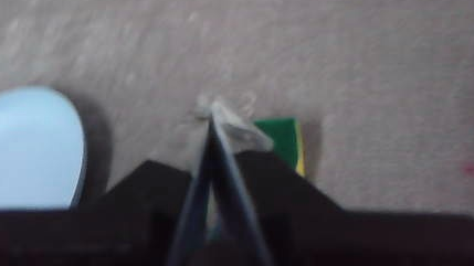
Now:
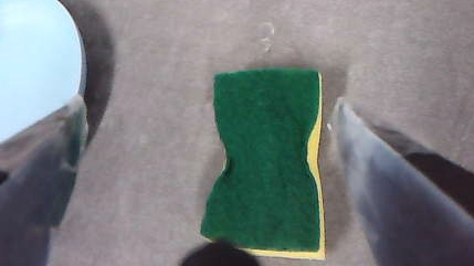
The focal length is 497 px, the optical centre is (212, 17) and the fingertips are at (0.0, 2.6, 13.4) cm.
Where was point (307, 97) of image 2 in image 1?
[288, 141]
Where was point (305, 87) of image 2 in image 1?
[285, 132]
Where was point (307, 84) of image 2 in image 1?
[287, 129]
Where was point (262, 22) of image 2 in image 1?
[243, 93]
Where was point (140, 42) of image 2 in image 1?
[136, 125]
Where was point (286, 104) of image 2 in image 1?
[270, 149]
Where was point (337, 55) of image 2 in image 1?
[310, 112]
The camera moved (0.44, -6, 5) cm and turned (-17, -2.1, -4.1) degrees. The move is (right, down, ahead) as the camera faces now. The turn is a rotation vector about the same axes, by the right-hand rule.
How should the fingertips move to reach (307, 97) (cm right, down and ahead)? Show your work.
Same point in image 1: (288, 141)
Lens distortion: small
With the camera's turn undone = (288, 141) rotated by (17, 2.1, 4.1) degrees = (301, -3)
Parallax in y = -3 − 97 = -100 px
Pixels from centre = -3 − 17 = -20 px
Depth = (focal length × move down − pixels from centre × move ahead) ÷ parallax = (497 × (-6) − (-20) × 5) ÷ (-100) = (-2982 − (-100)) ÷ (-100) = -2882 ÷ (-100) = 28.8 cm
Right of the camera = (x − centre x) × depth ÷ focal length = (307 − 212) × 28.8 ÷ 497 = 5.5 cm
Down from the camera = (y − centre y) × depth ÷ focal length = (97 − 17) × 28.8 ÷ 497 = 4.6 cm
From the fingertips = (right, down, depth) − fingertips = (5.5, 4.6, 28.8) − (0.0, 2.6, 13.4) = (5.5, 2.0, 15.4) cm
Would closing now pinch that exact spot? no
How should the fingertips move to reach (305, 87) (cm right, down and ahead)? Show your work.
Same point in image 1: (285, 132)
Lens distortion: small
With the camera's turn undone = (285, 132) rotated by (17, 2.1, 4.1) degrees = (299, -12)
Parallax in y = -12 − 87 = -99 px
Pixels from centre = -12 − 17 = -29 px
Depth = (focal length × move down − pixels from centre × move ahead) ÷ parallax = (497 × (-6) − (-29) × 5) ÷ (-99) = (-2982 − (-145)) ÷ (-99) = -2837 ÷ (-99) = 28.7 cm
Right of the camera = (x − centre x) × depth ÷ focal length = (305 − 212) × 28.7 ÷ 497 = 5.4 cm
Down from the camera = (y − centre y) × depth ÷ focal length = (87 − 17) × 28.7 ÷ 497 = 4.0 cm
From the fingertips = (right, down, depth) − fingertips = (5.4, 4.0, 28.7) − (0.0, 2.6, 13.4) = (5.4, 1.4, 15.3) cm
Would closing now pinch that exact spot? no
